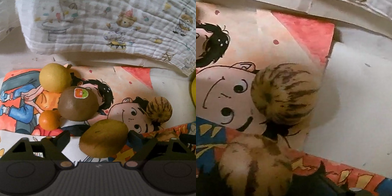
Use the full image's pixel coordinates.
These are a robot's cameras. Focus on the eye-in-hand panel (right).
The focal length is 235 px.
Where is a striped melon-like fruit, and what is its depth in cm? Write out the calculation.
Pixel: (256, 169)
Opposite edges: (228, 187), (282, 151)
Size in pixels = sqrt((282 - 228)^2 + (187 - 151)^2) = 65 px
Actual size: about 4.2 cm
Distance from the camera = focal length * actual size / size in pixels = 235 * 4.2 / 65 = 15.2 cm
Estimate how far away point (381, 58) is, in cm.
24.6
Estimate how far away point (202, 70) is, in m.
0.237
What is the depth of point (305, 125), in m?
0.206
